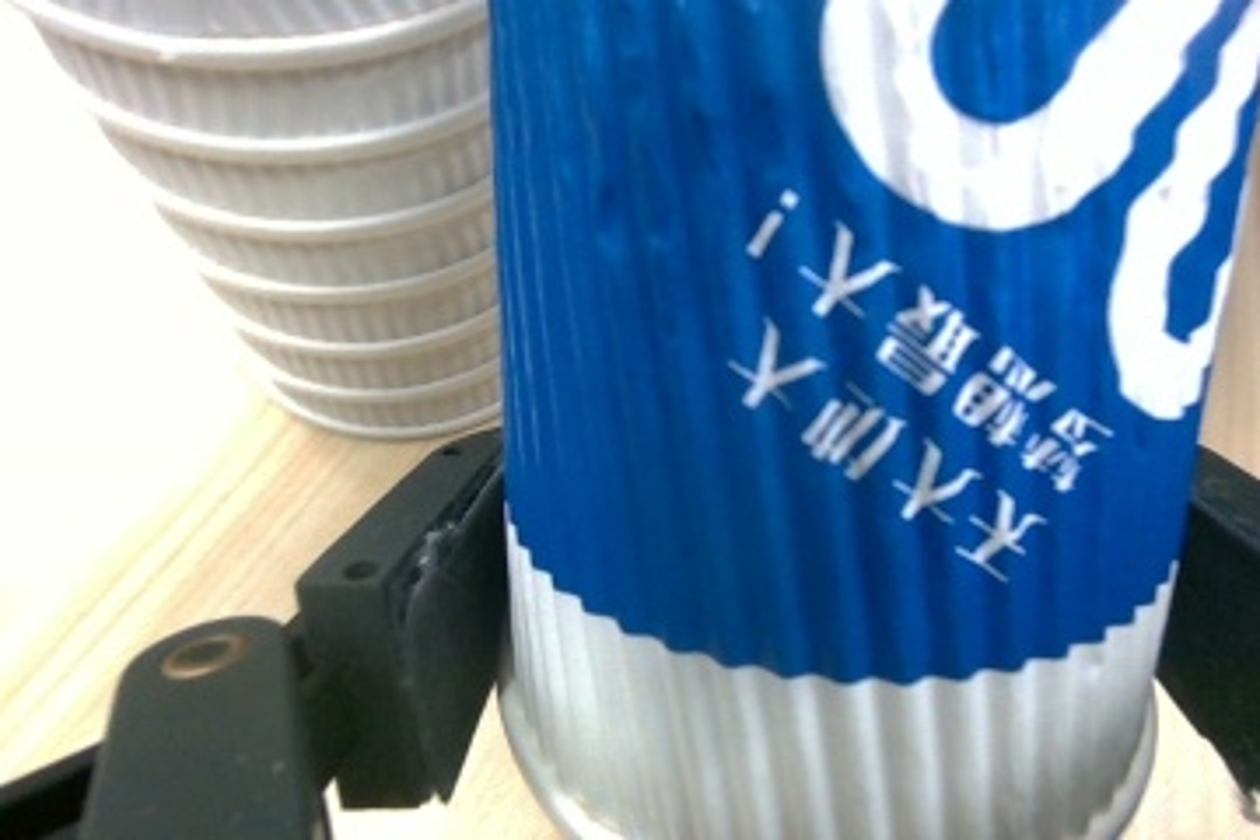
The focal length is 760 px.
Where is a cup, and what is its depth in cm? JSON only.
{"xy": [869, 208], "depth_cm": 4.3}
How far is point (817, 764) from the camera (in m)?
0.055
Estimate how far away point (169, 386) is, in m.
0.168
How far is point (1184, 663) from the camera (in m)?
0.076
